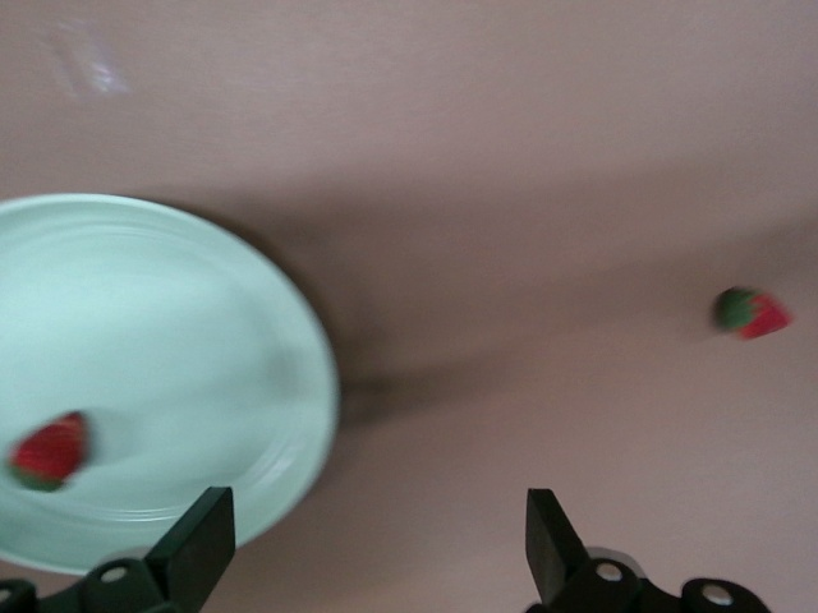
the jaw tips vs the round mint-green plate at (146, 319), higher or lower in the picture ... lower
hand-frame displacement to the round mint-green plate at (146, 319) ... 122 mm to the left; 51 mm up; 84 mm forward
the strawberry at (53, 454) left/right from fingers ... 161 mm to the left
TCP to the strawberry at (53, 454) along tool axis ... 68 mm
